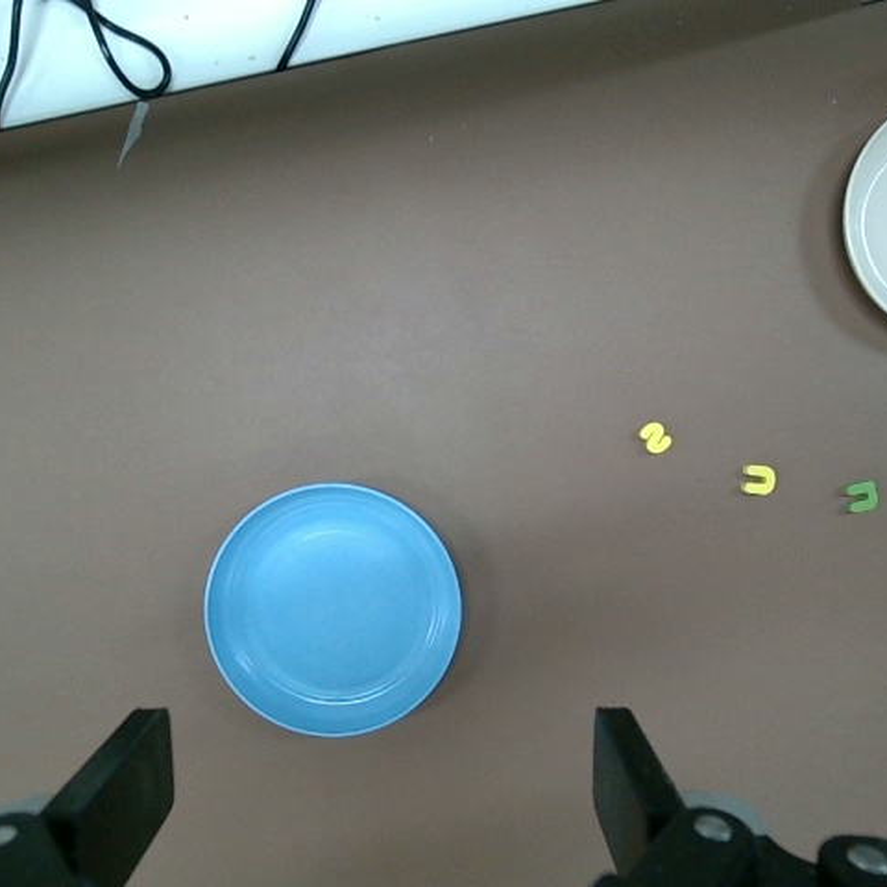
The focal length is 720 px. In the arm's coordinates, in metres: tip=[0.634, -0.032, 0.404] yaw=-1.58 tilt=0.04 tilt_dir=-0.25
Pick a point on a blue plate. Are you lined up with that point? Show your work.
Blue plate: at (333, 608)
Going straight down, the gripper lands at: (414, 503)
Gap right in the image ≈ -0.066 m
Gap up in the image ≈ -0.082 m
Image right, in the arm's axes = (cos(yaw), sin(yaw)) = (cos(-1.58), sin(-1.58)) = (-0.009, -1.000)
Image up, in the arm's axes = (-sin(yaw), cos(yaw)) = (1.000, -0.009)
Move = gap right × image right + gap up × image up = -0.066 × (-0.009, -1.000) + (-0.082) × (1.000, -0.009) = (-0.081, 0.067) m
Target = tip + move = (0.634, -0.032) + (-0.081, 0.067) = (0.553, 0.035) m
Length of the move = √((-0.081)² + 0.067²) = 0.105 m
Lined up (within 0.02 m)? 0.105 ≥ 0.02, so no
